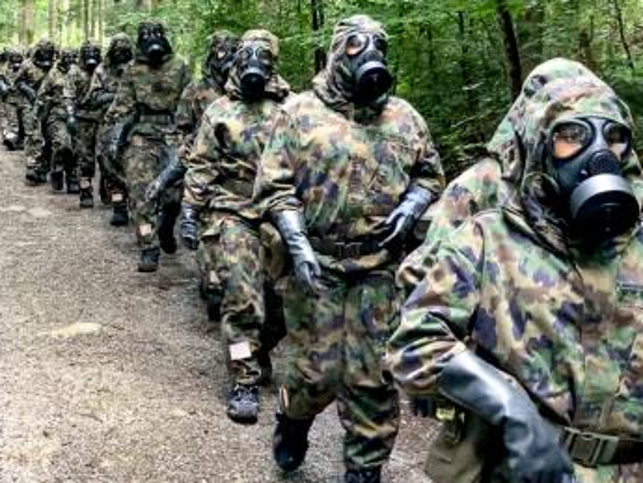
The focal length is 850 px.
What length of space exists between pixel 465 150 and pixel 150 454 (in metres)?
5.44

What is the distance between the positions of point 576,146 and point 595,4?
7132 mm

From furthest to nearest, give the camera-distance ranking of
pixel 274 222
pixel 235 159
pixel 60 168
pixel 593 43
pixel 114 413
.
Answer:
pixel 60 168 → pixel 593 43 → pixel 235 159 → pixel 114 413 → pixel 274 222

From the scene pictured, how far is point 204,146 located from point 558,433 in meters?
4.65

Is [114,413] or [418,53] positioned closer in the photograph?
[114,413]

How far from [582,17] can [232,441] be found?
6.22 metres

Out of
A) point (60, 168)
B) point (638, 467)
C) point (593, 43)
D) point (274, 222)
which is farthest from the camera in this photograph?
point (60, 168)

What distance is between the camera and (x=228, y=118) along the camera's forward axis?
6.50 meters

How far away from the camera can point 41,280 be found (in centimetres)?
818

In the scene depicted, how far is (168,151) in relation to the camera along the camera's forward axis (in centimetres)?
930

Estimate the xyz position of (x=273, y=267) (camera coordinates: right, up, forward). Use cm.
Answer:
(-26, -14, 454)

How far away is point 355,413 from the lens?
4228 mm

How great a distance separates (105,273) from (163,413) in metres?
3.53

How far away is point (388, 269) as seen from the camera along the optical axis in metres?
4.34

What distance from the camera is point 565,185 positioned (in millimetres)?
2402

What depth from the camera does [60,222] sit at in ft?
35.5

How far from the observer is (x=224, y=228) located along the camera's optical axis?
20.5 feet

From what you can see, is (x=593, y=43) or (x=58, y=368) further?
(x=593, y=43)

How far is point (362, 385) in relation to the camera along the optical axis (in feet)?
13.7

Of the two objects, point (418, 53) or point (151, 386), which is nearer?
point (151, 386)

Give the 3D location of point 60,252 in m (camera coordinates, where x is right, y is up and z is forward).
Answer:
(-2.93, -0.13, 9.33)

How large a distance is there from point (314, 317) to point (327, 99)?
1.14m

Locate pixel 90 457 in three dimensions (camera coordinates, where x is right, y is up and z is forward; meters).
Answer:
(-1.31, -1.22, 4.72)
